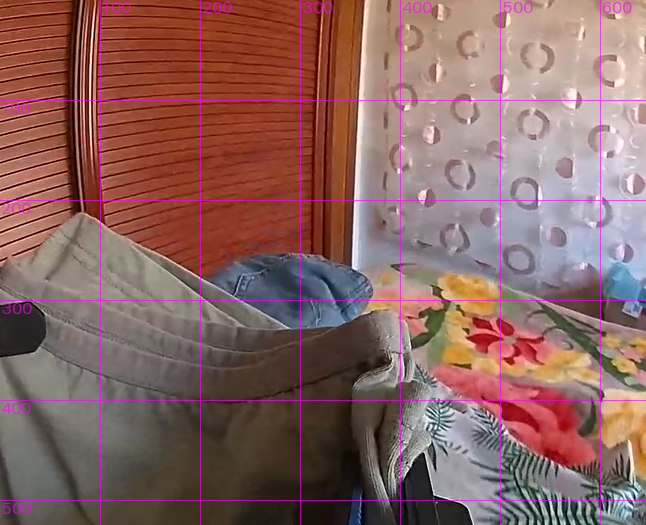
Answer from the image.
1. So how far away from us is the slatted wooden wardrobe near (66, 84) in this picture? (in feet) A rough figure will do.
About 2 ft.
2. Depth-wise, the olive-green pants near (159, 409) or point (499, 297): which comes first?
The olive-green pants near (159, 409).
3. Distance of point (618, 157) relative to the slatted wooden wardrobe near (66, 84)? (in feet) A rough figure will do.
About 6 ft.
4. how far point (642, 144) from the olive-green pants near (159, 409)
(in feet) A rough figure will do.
About 6 ft.
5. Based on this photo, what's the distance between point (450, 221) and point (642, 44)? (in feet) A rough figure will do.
About 4 ft.
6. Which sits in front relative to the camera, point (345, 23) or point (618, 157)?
Point (345, 23).
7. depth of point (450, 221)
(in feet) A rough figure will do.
About 7 ft.
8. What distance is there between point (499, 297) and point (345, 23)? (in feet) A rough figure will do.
About 3 ft.
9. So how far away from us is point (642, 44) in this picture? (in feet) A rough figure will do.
About 4 ft.
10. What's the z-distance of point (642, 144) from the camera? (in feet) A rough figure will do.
About 5 ft.
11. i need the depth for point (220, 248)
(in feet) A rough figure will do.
About 3 ft.
